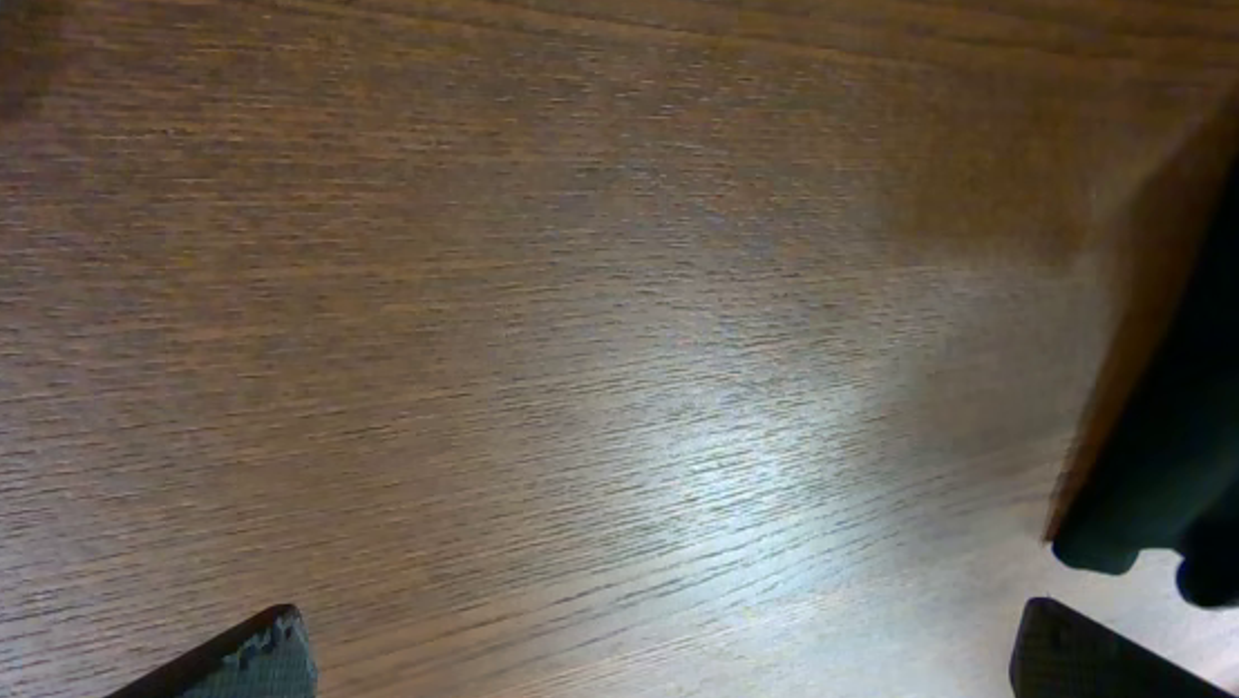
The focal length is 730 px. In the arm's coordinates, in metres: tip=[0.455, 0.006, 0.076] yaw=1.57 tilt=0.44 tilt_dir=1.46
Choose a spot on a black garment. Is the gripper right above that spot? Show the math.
Black garment: at (1235, 482)
Spot straight below the gripper: (503, 365)
Gap right in the picture ≈ 0.269 m
Gap up in the picture ≈ -0.092 m
Picture right, in the arm's axes = (cos(yaw), sin(yaw)) = (cos(1.57), sin(1.57)) = (0.001, 1.000)
Picture up, in the arm's axes = (-sin(yaw), cos(yaw)) = (-1.000, 0.001)
Move = gap right · picture right + gap up · picture up = 0.269 · (0.001, 1.000) + (-0.092) · (-1.000, 0.001) = (0.092, 0.269) m
New position = tip + move = (0.455, 0.006) + (0.092, 0.269) = (0.547, 0.275) m
Length of the move = √(0.092² + 0.269²) = 0.284 m
Lined up (within 0.02 m)? 0.284 ≥ 0.02, so no
